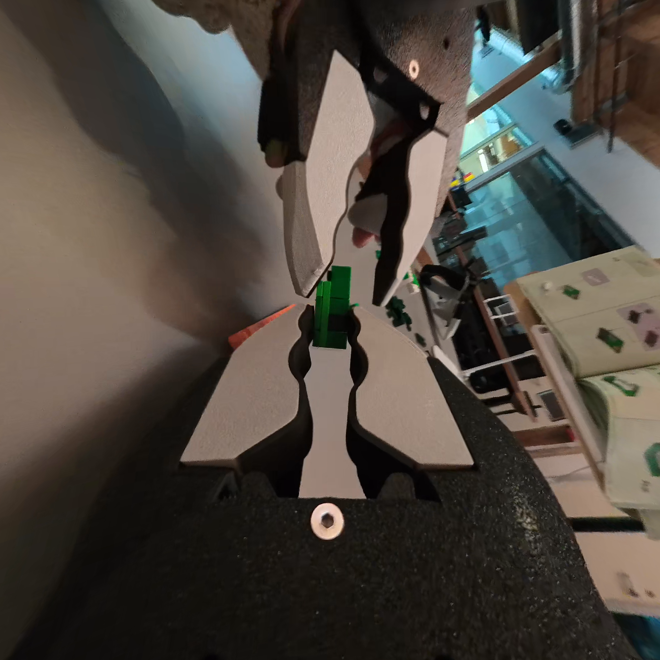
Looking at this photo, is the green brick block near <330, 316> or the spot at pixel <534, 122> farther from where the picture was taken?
the spot at pixel <534, 122>
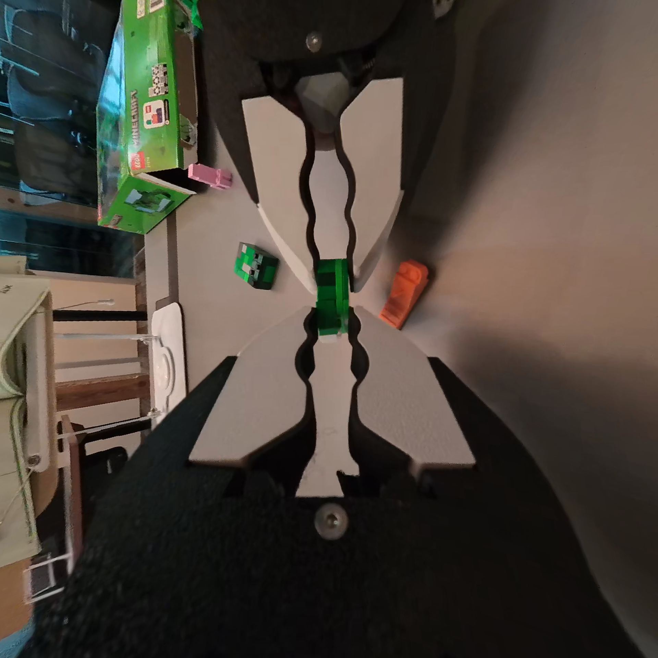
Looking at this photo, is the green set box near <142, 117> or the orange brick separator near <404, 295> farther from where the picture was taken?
the green set box
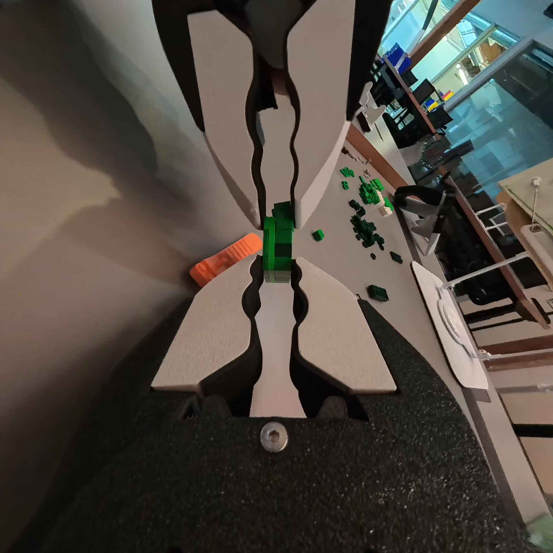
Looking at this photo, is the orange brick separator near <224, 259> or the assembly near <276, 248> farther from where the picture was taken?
the orange brick separator
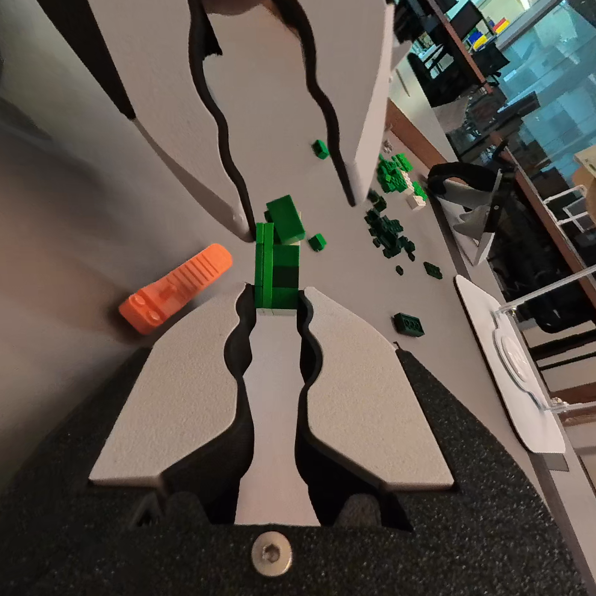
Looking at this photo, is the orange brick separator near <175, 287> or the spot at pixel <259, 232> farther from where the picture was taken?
the orange brick separator near <175, 287>
